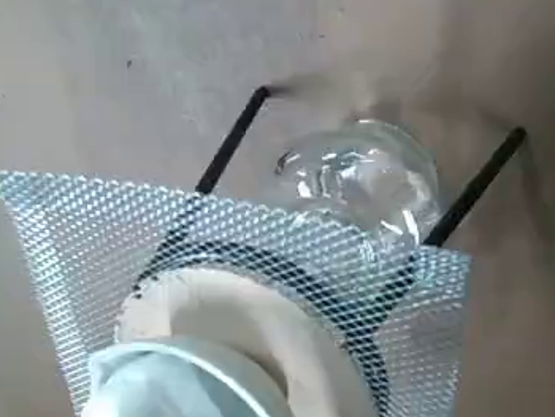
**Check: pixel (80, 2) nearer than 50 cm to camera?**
Yep

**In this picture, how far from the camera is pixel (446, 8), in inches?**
Approximately 8.9 in.

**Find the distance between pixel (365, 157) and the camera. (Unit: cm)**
24.0 cm from the camera.

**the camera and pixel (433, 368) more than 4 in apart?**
Yep

